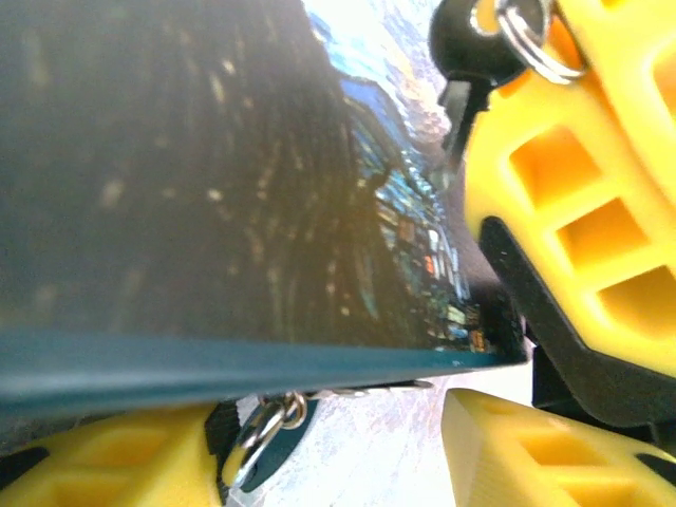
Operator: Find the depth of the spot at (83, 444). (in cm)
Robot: 7
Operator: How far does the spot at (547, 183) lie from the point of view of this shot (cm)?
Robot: 6
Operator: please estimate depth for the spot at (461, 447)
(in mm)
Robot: 82
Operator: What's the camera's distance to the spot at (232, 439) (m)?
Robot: 0.09
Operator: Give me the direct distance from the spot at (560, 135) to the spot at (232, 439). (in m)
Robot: 0.09
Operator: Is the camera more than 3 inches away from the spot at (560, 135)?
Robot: No
